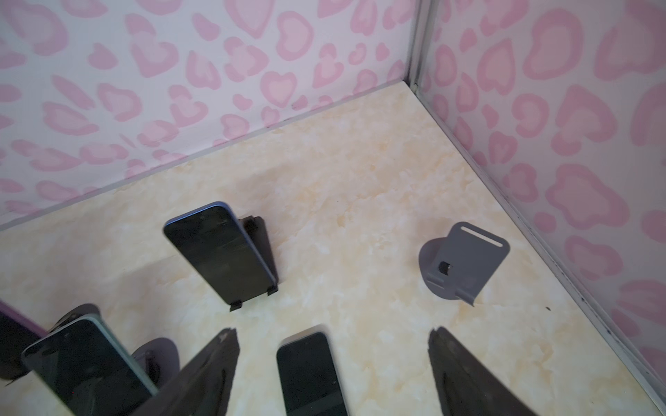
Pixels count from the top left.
The camera sees the spot at pixel (465, 289) at a depth of 27.8 centimetres.
From the lens, the spot at pixel (227, 17) is about 35.5 centimetres away.
The scene depth at the spot at pixel (232, 190) is 43.6 centimetres.
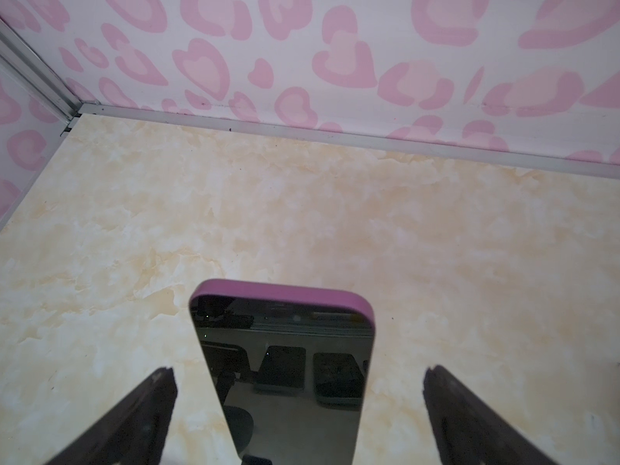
The camera sees the spot at pixel (141, 226) at a depth of 30.4 centimetres.
From the lens, the spot at pixel (28, 17) is about 31.5 centimetres away.
The scene depth at the spot at pixel (190, 264) is 27.9 centimetres.
